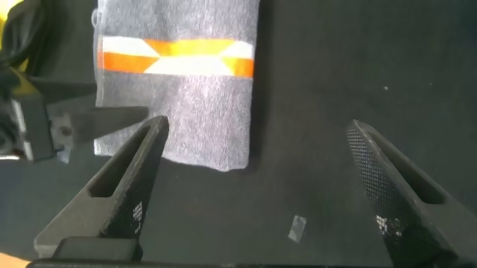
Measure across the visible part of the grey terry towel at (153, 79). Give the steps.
True size ≈ 15.0 cm
Edges: (97, 75), (251, 86)
Apparent size = sqrt((251 - 97)^2 + (86 - 75)^2) = 154 px
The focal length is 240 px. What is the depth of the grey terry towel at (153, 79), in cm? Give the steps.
Distance from the camera = focal length * true size / apparent size = 240 * 15.0 / 154 = 23.4 cm
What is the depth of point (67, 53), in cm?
30.6
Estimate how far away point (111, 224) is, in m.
0.071
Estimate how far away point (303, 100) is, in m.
0.256
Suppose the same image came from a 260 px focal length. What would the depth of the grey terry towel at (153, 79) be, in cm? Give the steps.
Distance from the camera = focal length * true size / apparent size = 260 * 15.0 / 154 = 25.3 cm
